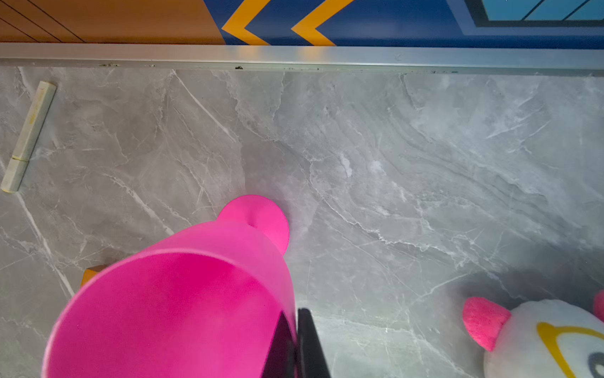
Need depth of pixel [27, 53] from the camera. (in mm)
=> 300 mm.
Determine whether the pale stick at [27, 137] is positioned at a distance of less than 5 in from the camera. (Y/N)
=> N
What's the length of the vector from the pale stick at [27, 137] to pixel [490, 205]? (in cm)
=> Estimated: 52.2 cm.
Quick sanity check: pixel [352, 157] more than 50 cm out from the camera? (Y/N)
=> N
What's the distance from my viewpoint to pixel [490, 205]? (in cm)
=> It's roughly 24.2 cm from the lens.
